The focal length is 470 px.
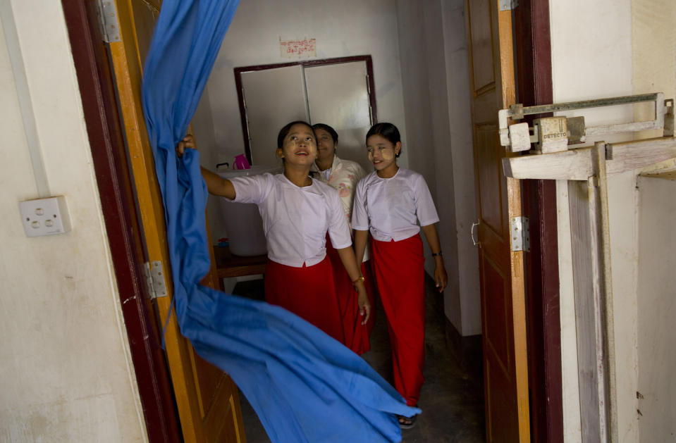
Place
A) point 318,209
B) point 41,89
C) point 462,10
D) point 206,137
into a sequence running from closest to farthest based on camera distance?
point 41,89
point 318,209
point 462,10
point 206,137

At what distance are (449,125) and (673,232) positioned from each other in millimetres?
1406

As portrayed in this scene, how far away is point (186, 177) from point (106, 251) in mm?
309

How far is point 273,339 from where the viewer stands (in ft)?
4.33

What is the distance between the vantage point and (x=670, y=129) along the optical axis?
124cm

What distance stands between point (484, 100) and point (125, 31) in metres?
1.15

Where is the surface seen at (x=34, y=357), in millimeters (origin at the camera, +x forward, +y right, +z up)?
(1298, -844, -379)

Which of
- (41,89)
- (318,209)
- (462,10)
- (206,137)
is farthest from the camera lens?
(206,137)

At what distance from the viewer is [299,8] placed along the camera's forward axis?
414 centimetres

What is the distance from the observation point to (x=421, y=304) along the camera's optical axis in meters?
2.35

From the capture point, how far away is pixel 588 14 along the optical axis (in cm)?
130

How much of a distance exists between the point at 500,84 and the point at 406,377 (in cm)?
155

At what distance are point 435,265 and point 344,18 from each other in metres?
2.75

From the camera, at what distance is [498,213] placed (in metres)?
1.61

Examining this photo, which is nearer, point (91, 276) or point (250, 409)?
point (91, 276)

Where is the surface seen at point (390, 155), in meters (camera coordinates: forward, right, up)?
(2.38, 0.27, 0.34)

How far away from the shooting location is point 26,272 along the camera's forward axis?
1.25m

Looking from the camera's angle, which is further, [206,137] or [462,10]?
[206,137]

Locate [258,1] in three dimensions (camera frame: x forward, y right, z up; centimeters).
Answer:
(410, -70, 193)

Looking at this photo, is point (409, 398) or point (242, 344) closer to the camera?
point (242, 344)

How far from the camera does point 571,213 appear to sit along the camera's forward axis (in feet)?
4.27

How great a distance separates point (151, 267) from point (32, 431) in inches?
22.7

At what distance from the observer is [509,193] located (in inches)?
56.6
